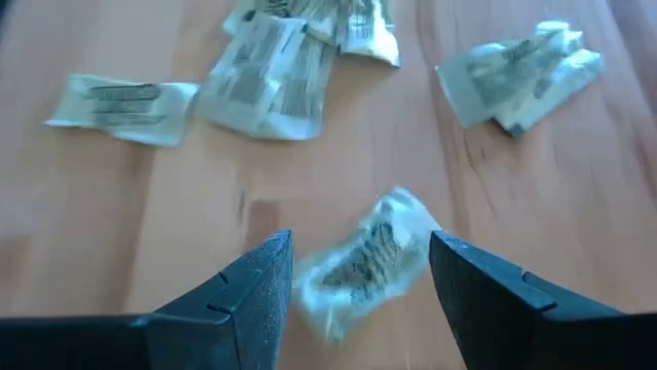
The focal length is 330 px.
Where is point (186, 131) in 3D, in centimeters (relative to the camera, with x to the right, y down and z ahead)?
(-6.6, -2.5, 15.0)

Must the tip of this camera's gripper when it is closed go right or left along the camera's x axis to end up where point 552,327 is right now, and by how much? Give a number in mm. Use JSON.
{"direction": "right", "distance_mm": 26}

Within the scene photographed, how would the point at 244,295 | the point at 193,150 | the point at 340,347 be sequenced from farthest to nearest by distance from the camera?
the point at 193,150 → the point at 340,347 → the point at 244,295

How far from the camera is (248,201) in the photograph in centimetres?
13.8

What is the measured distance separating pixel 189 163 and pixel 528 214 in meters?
0.143

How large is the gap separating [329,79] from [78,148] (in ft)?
0.387

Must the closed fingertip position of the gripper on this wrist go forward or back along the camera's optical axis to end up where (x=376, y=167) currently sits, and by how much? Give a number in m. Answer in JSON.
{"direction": "forward", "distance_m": 0.033}

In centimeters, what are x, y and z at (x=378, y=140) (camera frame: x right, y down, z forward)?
(2.0, -2.0, 14.6)

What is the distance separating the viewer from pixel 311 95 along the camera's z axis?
0.498 ft

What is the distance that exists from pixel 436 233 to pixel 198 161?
10.3 cm

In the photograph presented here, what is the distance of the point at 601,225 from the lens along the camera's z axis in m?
0.131

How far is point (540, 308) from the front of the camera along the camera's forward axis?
2.34 inches

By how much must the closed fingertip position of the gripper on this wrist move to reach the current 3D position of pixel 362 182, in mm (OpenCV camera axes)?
(2, -20, 30)

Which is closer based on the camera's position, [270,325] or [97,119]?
[270,325]

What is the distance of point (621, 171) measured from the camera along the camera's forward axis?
0.139 metres

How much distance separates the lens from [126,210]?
138 mm

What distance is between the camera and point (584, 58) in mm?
157

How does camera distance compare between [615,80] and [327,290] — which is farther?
[615,80]

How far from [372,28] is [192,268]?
13.3cm

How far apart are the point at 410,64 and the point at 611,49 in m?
0.099

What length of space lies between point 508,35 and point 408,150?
0.085 m

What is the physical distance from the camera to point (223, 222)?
0.442 ft

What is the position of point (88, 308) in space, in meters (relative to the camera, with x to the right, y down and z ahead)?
(-0.092, 0.046, 0.124)

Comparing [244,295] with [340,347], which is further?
[340,347]

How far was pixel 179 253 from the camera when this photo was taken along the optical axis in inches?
5.15

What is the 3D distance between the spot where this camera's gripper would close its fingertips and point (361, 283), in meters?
0.022

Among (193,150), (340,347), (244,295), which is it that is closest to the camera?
(244,295)
